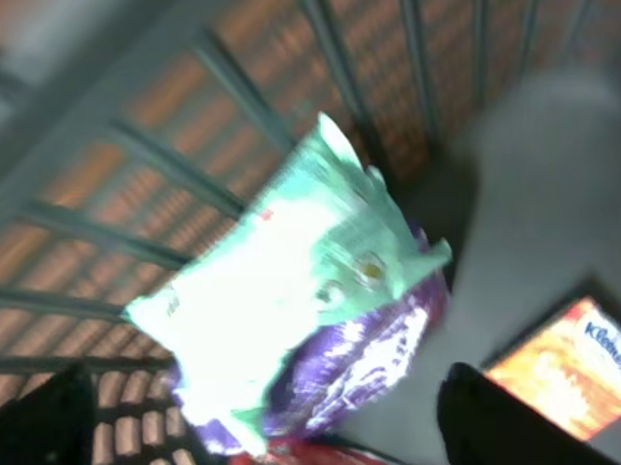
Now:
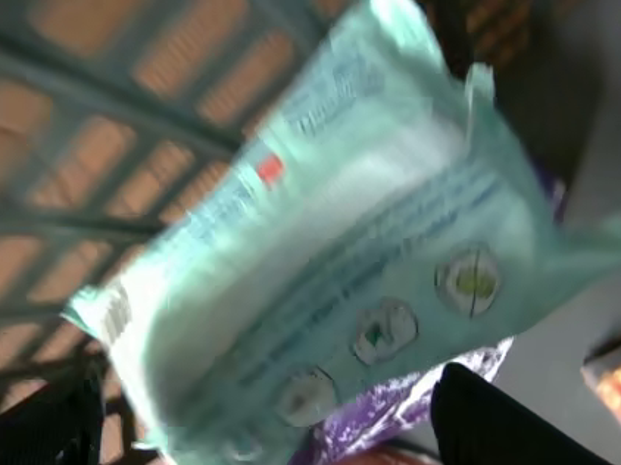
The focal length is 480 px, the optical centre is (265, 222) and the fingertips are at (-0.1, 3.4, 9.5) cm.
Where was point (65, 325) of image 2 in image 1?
[115, 330]
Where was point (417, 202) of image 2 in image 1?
[341, 232]
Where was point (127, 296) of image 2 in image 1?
[175, 291]
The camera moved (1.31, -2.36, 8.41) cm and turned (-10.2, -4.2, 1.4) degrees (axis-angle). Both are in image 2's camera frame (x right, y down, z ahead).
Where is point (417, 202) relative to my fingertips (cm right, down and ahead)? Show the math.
Same point in image 1: (341, 232)
Lens distortion: small
Corrected for the turn = (341, 232) rotated by (10.2, 4.2, -1.4) degrees = (378, 143)
Disparity in y = 143 - 202 = -59 px
Pixels from centre = 143 - 222 = -79 px
Depth = (focal length × move down - pixels from centre × move ahead) / disparity = (480 × (-2.36) - (-79) × 8.41) / (-59) = (-1132.8 - (-664.39)) / (-59) = -468.41 / (-59) = 7.9 cm
Right of the camera = (x - centre x) × depth / focal length = (417 - 265) × 7.9 / 480 = 2.5 cm
Down from the camera = (y - centre y) × depth / focal length = (202 - 222) × 7.9 / 480 = -0.3 cm
Offset = (right, down, depth) - fingertips = (2.5, -0.3, 7.9) - (-0.1, 3.4, 9.5) = (2.6, -3.7, -1.6) cm
Would closing now pinch that exact spot? no
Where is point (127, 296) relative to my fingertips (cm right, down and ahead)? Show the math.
Same point in image 1: (175, 291)
Lens distortion: small
Corrected for the turn = (175, 291) rotated by (10.2, 4.2, -1.4) degrees = (212, 206)
Disparity in y = 206 - 296 = -90 px
Pixels from centre = 206 - 222 = -16 px
Depth = (focal length × move down - pixels from centre × move ahead) / disparity = (480 × (-2.36) - (-16) × 8.41) / (-90) = (-1132.8 - (-134.56)) / (-90) = -998.24 / (-90) = 11.1 cm
Right of the camera = (x - centre x) × depth / focal length = (127 - 265) × 11.1 / 480 = -3.2 cm
Down from the camera = (y - centre y) × depth / focal length = (296 - 222) × 11.1 / 480 = 1.7 cm
Offset = (right, down, depth) - fingertips = (-3.2, 1.7, 11.1) - (-0.1, 3.4, 9.5) = (-3.1, -1.7, 1.6) cm
Would closing now pinch that exact spot? no
